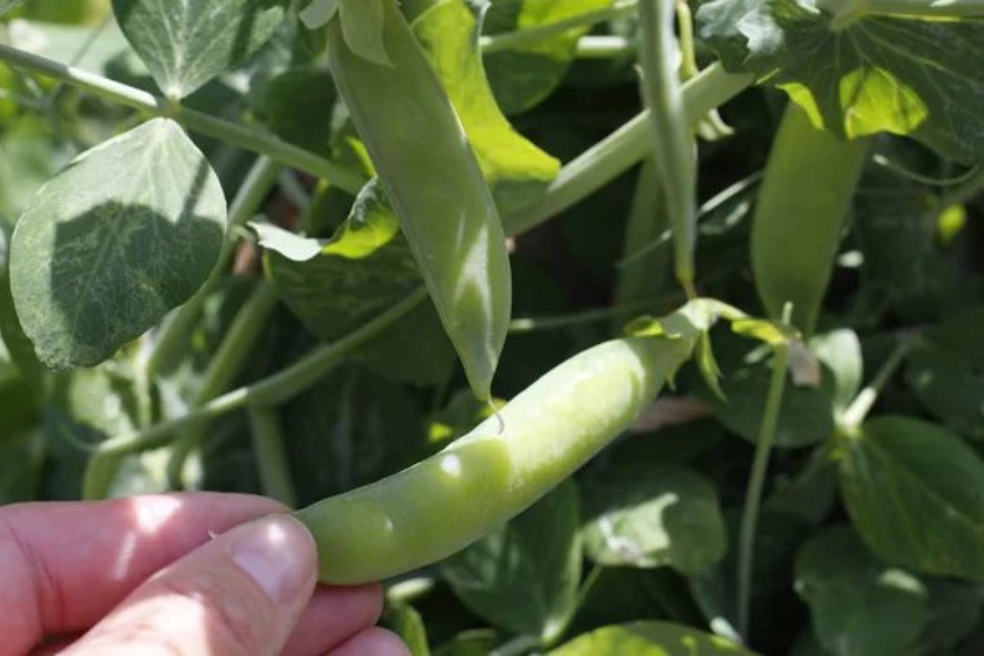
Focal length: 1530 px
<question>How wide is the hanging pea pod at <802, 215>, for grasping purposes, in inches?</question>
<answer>About 0.7 in</answer>
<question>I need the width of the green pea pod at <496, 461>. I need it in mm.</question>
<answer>About 16 mm</answer>
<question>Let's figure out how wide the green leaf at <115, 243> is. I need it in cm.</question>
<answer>About 3.1 cm</answer>
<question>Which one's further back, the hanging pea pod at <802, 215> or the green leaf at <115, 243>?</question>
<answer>The hanging pea pod</answer>
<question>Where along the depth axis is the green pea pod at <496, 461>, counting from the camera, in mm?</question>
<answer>About 262 mm</answer>
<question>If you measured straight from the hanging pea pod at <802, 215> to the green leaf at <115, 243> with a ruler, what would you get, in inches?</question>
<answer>About 5.4 in</answer>
